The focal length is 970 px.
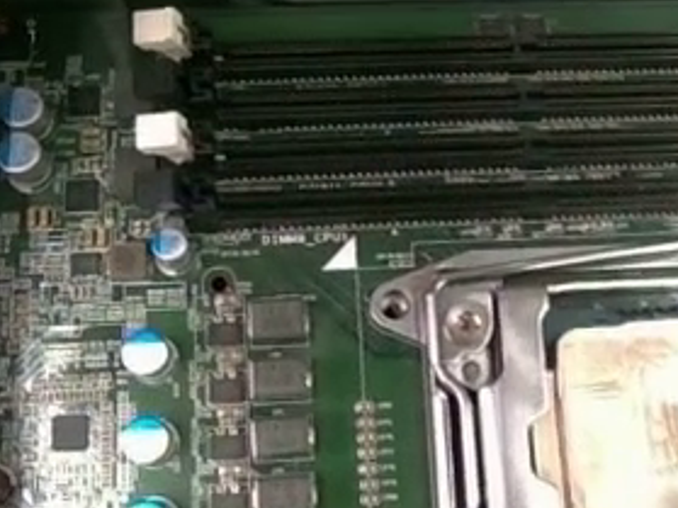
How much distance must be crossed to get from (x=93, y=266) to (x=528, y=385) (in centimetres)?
8.2

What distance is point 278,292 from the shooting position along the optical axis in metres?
0.180

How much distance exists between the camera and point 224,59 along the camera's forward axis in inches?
7.34

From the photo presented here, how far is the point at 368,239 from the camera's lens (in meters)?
0.183

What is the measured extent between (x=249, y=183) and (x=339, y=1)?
44 millimetres

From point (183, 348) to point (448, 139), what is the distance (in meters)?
0.063

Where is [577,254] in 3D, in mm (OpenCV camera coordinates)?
(45, 0, 181)

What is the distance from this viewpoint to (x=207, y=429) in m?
0.174

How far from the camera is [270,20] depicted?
0.192 m

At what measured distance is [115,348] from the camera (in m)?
0.177

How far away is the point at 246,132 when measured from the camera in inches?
7.32

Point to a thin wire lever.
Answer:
[594,258]

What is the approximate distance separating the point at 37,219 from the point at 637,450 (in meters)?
0.117

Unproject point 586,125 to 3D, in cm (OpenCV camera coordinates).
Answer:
(4.9, -2.5, 18.8)

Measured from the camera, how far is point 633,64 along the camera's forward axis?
0.190m

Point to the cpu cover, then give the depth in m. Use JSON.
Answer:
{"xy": [479, 385], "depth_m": 0.173}
